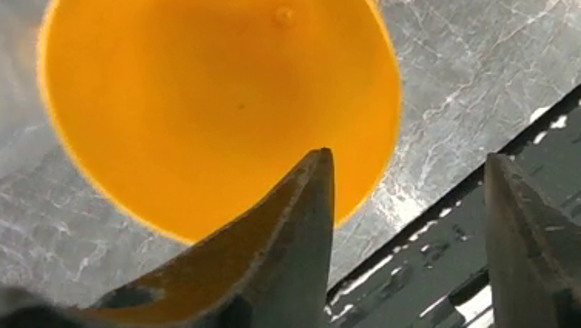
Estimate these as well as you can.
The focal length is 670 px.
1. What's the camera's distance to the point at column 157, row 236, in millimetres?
About 364mm from the camera.
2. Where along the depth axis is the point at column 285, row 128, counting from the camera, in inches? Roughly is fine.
It's about 8in away.
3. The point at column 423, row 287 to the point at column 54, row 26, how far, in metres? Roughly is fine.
I'd say 0.25m.
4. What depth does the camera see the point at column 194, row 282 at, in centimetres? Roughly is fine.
The camera is 9cm from the point at column 194, row 282.
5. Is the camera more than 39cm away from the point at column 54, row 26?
no
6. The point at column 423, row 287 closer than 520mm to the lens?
yes
